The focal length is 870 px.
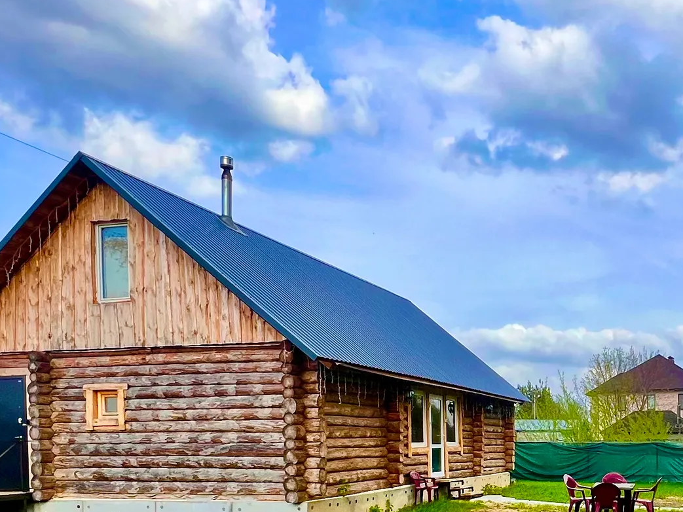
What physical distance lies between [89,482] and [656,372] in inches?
2309

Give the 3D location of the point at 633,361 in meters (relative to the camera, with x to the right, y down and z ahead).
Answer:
(15.40, 5.58, 44.75)

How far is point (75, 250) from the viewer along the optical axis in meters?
16.4

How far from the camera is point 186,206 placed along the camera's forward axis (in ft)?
59.7

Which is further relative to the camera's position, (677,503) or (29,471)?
(677,503)

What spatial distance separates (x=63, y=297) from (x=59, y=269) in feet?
1.71

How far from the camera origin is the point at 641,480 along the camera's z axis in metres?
29.3

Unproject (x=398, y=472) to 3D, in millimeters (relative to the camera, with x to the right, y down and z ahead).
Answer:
(1213, 4593, 18322)

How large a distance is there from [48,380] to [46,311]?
1.26 m

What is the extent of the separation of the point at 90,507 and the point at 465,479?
1072 cm

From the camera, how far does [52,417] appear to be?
53.7ft

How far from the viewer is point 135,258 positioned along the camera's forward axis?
15869 millimetres

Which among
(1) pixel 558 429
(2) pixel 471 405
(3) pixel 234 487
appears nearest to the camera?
(3) pixel 234 487

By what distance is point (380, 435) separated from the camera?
18.0m

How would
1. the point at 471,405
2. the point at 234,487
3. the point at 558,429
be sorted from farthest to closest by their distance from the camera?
the point at 558,429 > the point at 471,405 > the point at 234,487

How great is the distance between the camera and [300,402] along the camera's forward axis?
14864mm

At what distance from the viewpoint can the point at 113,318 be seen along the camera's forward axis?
1596cm

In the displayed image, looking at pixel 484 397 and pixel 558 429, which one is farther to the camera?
pixel 558 429

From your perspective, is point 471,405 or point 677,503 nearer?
point 677,503

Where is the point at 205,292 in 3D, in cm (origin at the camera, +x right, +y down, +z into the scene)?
(-232, 65, 1527)

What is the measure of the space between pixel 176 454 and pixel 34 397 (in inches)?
115

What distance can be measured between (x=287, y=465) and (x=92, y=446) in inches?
151

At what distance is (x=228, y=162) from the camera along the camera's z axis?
19582 millimetres
